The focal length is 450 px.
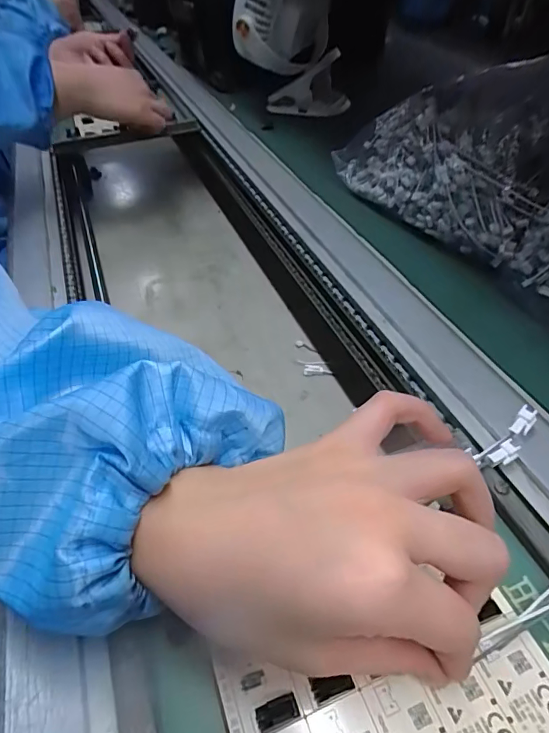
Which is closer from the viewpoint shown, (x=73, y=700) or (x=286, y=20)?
(x=73, y=700)

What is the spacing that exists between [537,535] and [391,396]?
0.104 meters

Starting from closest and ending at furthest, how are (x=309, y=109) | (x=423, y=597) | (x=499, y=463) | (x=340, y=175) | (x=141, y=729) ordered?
(x=423, y=597)
(x=141, y=729)
(x=499, y=463)
(x=340, y=175)
(x=309, y=109)

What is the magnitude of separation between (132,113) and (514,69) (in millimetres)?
442

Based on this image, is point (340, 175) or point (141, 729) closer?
point (141, 729)

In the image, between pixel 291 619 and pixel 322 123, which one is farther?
pixel 322 123

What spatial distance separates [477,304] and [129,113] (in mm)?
494

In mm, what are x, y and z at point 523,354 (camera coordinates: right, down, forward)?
(174, -8, 318)

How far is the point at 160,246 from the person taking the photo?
2.175 feet

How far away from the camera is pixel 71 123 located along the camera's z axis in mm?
627

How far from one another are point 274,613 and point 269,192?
1.443ft

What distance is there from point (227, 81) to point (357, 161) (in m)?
0.414

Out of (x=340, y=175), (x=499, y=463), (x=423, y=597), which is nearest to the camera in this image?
(x=423, y=597)

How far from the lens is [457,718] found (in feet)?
0.584

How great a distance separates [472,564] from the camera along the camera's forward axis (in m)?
0.157

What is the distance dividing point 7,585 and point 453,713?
0.585 feet

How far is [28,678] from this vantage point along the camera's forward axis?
0.188 m

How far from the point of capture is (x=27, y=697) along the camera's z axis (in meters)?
0.183

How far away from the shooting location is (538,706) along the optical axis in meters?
0.179

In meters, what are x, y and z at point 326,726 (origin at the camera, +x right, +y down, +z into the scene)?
(0.020, 0.141, 0.178)

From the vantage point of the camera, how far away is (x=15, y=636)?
0.197m

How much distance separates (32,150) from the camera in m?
0.523

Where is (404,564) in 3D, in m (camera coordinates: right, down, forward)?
(0.040, 0.061, 0.141)
